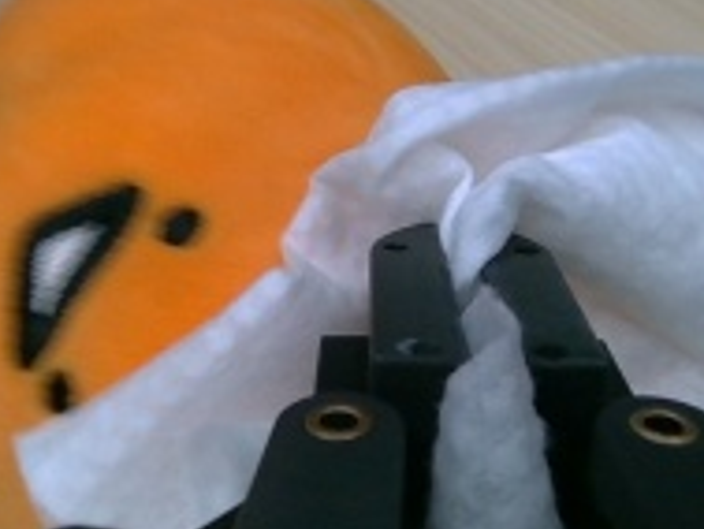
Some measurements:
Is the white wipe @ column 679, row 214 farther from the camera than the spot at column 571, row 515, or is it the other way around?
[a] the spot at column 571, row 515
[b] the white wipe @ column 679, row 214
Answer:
[b] the white wipe @ column 679, row 214
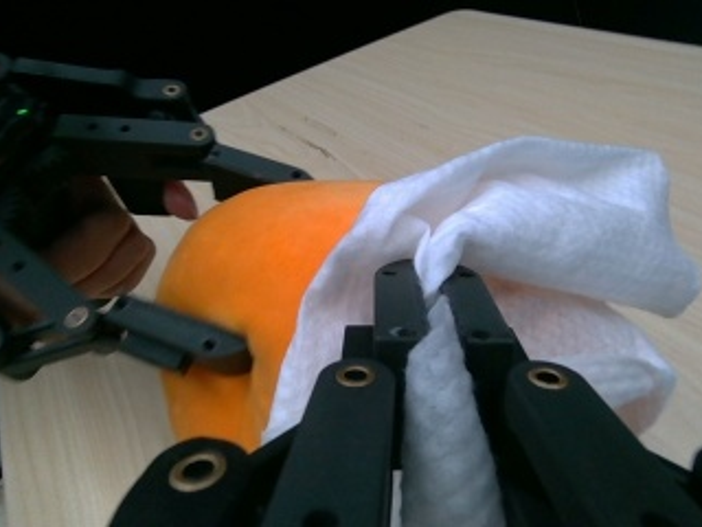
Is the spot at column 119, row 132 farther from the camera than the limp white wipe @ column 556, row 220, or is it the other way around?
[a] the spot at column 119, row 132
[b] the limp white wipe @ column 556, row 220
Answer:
[a] the spot at column 119, row 132
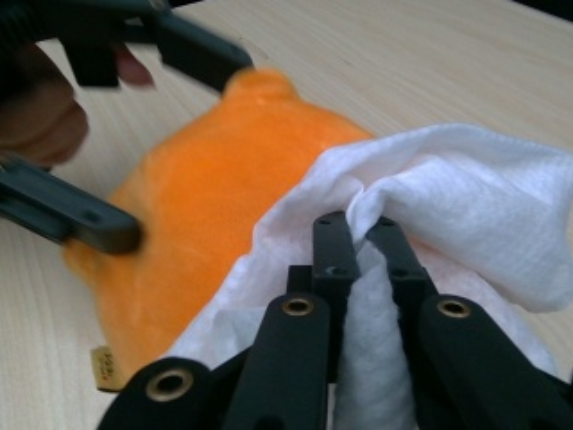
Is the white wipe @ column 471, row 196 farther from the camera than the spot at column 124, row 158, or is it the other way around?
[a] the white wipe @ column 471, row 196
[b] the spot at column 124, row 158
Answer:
[b] the spot at column 124, row 158
